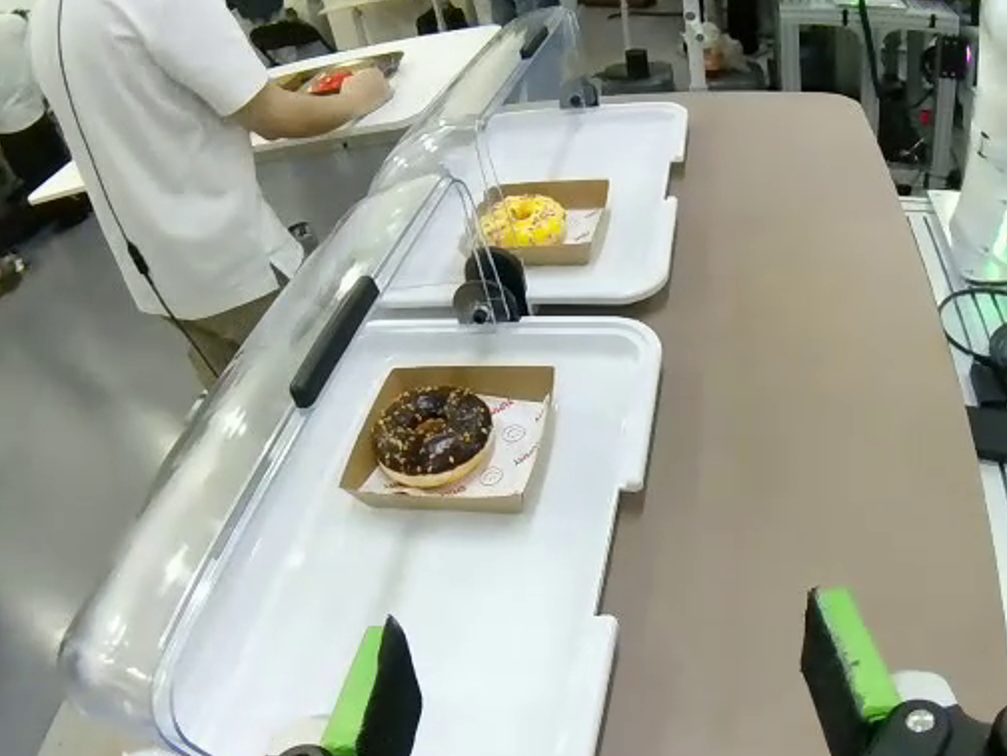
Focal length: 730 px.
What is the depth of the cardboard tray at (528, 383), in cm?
56.5
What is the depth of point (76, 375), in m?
2.342
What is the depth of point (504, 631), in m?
0.439
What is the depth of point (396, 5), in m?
3.188
